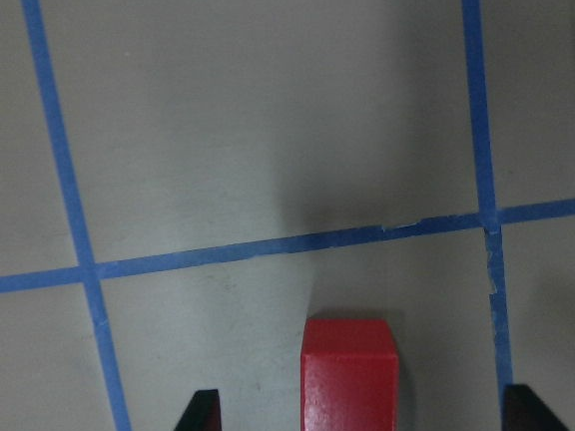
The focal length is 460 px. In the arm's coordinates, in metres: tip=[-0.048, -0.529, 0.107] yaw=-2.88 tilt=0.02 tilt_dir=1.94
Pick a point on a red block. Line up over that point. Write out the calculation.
Red block: at (349, 354)
Spot straight below the gripper: (343, 300)
Offset right in the picture ≈ 0.001 m
Offset up in the picture ≈ -0.015 m
Picture right, in the arm's axes = (cos(yaw), sin(yaw)) = (cos(-2.88), sin(-2.88)) = (-0.966, -0.259)
Picture up, in the arm's axes = (-sin(yaw), cos(yaw)) = (0.259, -0.966)
Move = offset right × picture right + offset up × picture up = 0.001 × (-0.966, -0.259) + (-0.015) × (0.259, -0.966) = (-0.005, 0.014) m
Goal = tip + move = (-0.048, -0.529) + (-0.005, 0.014) = (-0.053, -0.515) m
Distance to move = √((-0.005)² + 0.014²) = 0.015 m
Lined up before moving (within 0.02 m)? 0.015 < 0.02, so yes
